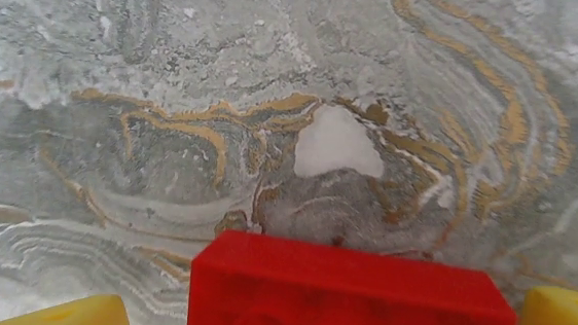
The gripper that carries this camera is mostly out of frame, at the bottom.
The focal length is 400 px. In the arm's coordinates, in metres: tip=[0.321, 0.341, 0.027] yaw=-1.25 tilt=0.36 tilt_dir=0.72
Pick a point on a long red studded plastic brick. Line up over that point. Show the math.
Long red studded plastic brick: at (296, 323)
Spot straight below the gripper: (324, 310)
Offset right in the picture ≈ -0.003 m
Offset up in the picture ≈ 0.003 m
Picture right, in the arm's axes = (cos(yaw), sin(yaw)) = (cos(-1.25), sin(-1.25)) = (0.315, -0.949)
Picture up, in the arm's axes = (-sin(yaw), cos(yaw)) = (0.949, 0.315)
Move = offset right × picture right + offset up × picture up = -0.003 × (0.315, -0.949) + 0.003 × (0.949, 0.315) = (0.002, 0.004) m
New position = tip + move = (0.321, 0.341) + (0.002, 0.004) = (0.323, 0.345) m
Length of the move = √(0.002² + 0.004²) = 0.004 m
Lined up already (within 0.02 m)? 0.004 < 0.02, so yes
